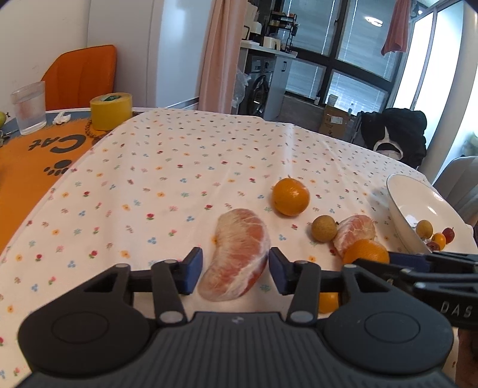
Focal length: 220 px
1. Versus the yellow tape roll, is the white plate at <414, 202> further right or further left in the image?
right
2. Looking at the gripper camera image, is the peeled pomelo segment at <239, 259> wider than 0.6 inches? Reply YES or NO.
YES.
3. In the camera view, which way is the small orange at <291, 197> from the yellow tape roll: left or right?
right
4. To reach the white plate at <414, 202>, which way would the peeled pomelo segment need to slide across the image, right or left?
right
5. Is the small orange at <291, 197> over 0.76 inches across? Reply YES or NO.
YES.
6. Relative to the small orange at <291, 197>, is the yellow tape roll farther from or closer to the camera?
farther
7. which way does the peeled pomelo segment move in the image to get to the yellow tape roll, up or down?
up
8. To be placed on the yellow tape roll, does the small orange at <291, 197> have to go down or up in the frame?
up
